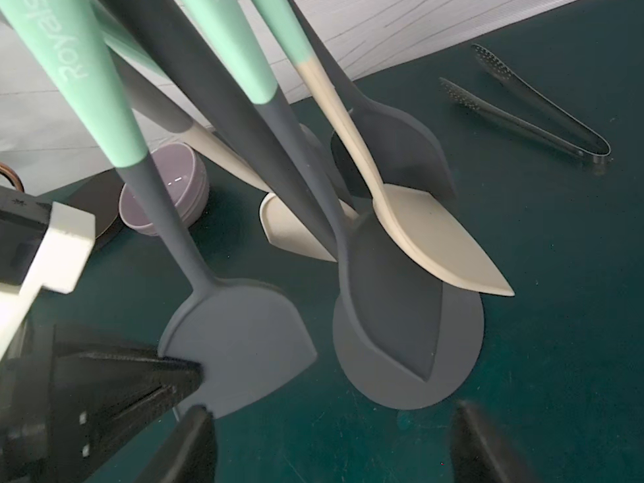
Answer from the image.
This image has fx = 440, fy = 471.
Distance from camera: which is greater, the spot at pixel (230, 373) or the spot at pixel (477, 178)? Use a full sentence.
Between the spot at pixel (230, 373) and the spot at pixel (477, 178), the more distant from the lens is the spot at pixel (477, 178).
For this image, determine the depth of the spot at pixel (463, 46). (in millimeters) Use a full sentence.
The spot at pixel (463, 46) is at a depth of 524 millimeters.
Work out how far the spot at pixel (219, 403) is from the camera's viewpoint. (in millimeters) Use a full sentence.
The camera is separated from the spot at pixel (219, 403) by 285 millimeters.
